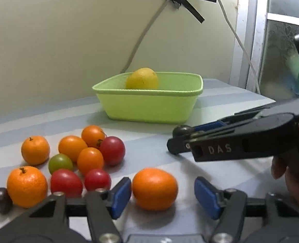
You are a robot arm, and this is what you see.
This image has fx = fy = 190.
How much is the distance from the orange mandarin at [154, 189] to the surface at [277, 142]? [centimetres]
About 9.4 centimetres

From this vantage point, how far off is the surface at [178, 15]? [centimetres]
About 47.2 centimetres

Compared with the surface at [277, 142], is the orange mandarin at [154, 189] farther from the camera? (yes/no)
Yes

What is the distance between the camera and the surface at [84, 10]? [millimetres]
About 372 millimetres

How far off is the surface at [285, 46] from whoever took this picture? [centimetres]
About 46.7 centimetres

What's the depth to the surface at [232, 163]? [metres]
About 0.213 metres

